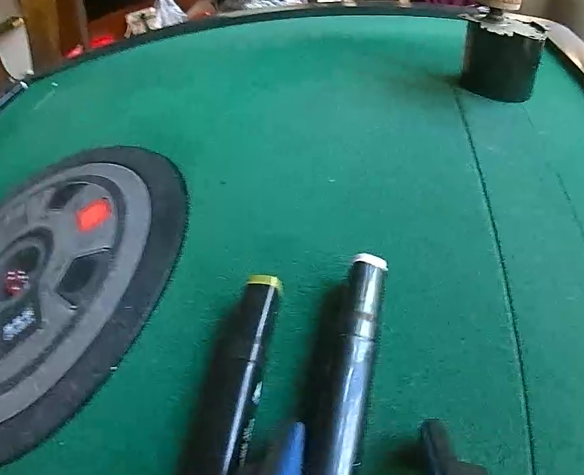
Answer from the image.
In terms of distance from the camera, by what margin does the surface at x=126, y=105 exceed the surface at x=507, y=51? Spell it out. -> One hundred four millimetres
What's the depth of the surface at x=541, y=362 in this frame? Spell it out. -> One hundred twenty-six millimetres
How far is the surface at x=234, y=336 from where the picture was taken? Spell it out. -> One hundred thirty-seven millimetres
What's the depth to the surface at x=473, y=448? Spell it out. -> One hundred ten millimetres
